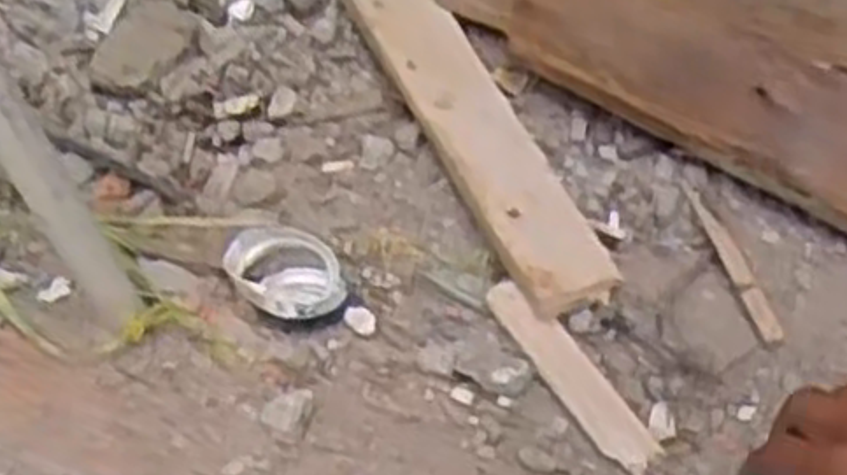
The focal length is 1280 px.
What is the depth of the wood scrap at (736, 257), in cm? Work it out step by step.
Endpoints: (692, 187), (777, 344)
True size ≈ 11.2 cm
Size in pixels = √((777 - 692)² + (344 - 187)²) = 179 px
Distance = focal length · true size / size in pixels = 1280 · 11.2 / 179 = 80.1 cm
